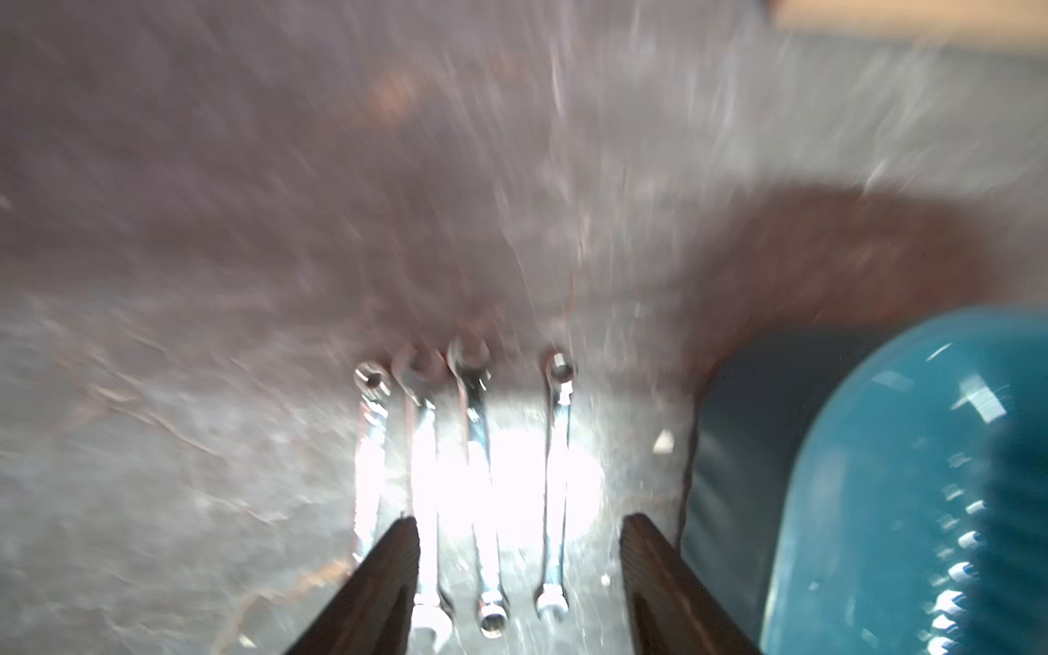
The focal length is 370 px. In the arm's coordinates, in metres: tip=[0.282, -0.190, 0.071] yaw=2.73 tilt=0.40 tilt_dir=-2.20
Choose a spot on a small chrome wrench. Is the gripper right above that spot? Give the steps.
Small chrome wrench: at (551, 599)
Spot straight below the gripper: (508, 438)
Gap right in the image: about 0.019 m
Gap up in the image: about -0.070 m
Image right, in the arm's axes = (cos(yaw), sin(yaw)) = (cos(2.73), sin(2.73)) = (-0.916, 0.400)
Image up, in the arm's axes = (-sin(yaw), cos(yaw)) = (-0.400, -0.916)
Move = gap right * image right + gap up * image up = 0.019 * (-0.916, 0.400) + (-0.070) * (-0.400, -0.916) = (0.011, 0.072) m
Target = tip + move = (0.282, -0.190) + (0.011, 0.072) = (0.293, -0.118) m
Length of the move = sqrt(0.011^2 + 0.072^2) = 0.073 m
Lined up (within 0.02 m)? 0.073 >= 0.02, so no
